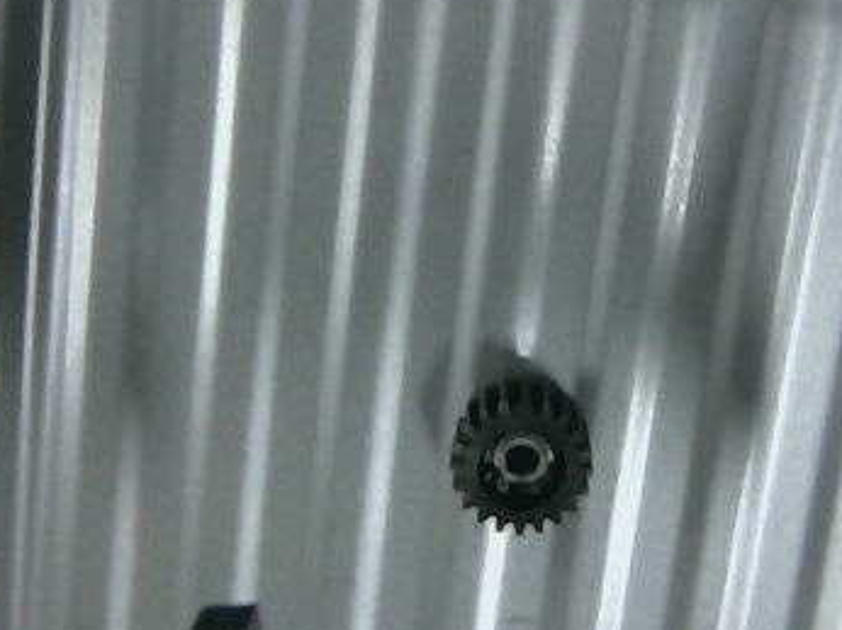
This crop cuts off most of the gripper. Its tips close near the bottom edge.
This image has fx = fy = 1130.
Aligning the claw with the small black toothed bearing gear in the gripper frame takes 0.4 inches to the left and 0.8 inches up.
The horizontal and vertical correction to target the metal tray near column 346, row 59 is 1.5 inches to the left and 3.1 inches up.
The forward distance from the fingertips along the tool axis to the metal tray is 0.8 inches.
